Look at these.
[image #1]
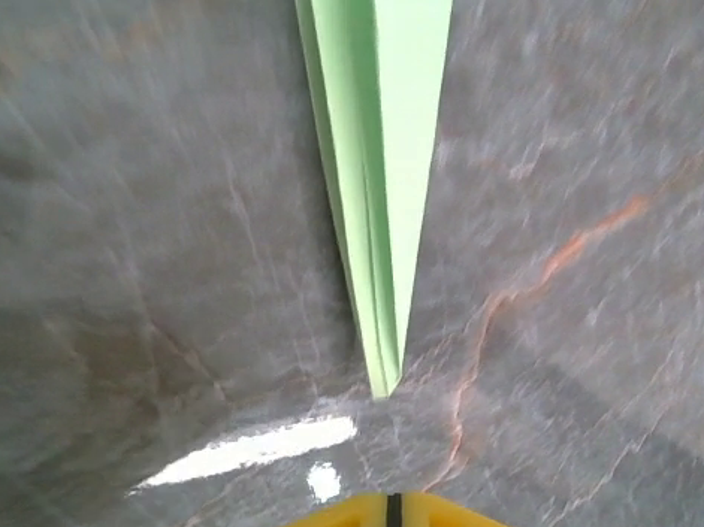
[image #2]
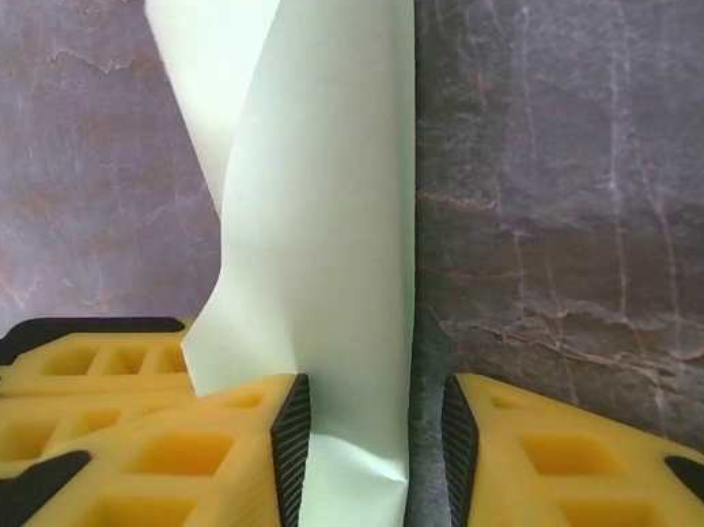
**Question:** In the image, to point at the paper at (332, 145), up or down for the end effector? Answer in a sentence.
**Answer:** Per the wrist feed, pointing the jaws at the paper at (332, 145) needs a move up.

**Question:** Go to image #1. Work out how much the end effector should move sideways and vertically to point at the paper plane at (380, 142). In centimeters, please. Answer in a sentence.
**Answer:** Centering the claw on the paper plane at (380, 142) means moving it 0.3 centimeters left and 5.0 centimeters up.

